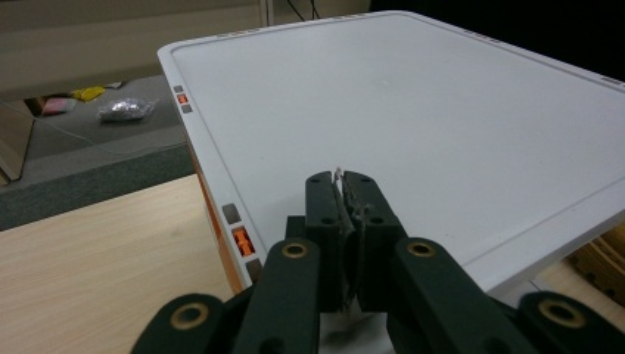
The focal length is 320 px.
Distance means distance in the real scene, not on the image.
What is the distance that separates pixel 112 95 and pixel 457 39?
2240mm

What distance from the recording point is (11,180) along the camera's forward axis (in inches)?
53.74

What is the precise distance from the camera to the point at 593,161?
138mm

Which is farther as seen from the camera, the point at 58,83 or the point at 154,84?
the point at 154,84

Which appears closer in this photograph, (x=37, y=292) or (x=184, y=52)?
(x=184, y=52)

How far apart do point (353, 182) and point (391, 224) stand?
2.2cm

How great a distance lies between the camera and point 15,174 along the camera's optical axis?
1380 mm

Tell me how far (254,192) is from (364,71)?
13.3 centimetres

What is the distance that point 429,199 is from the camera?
12.1cm

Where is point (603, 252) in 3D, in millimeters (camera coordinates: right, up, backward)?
(246, -64, -268)

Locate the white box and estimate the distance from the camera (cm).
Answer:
(413, 111), 17.5 cm

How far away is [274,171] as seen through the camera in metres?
0.134

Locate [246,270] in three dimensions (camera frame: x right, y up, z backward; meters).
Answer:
(-0.016, -0.023, -0.080)

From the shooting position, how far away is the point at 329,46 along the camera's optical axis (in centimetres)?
25.2

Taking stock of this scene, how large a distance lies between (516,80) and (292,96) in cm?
14.5

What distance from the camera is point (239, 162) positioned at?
137 millimetres

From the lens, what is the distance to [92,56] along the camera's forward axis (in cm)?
124.3

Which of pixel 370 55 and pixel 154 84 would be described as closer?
pixel 370 55
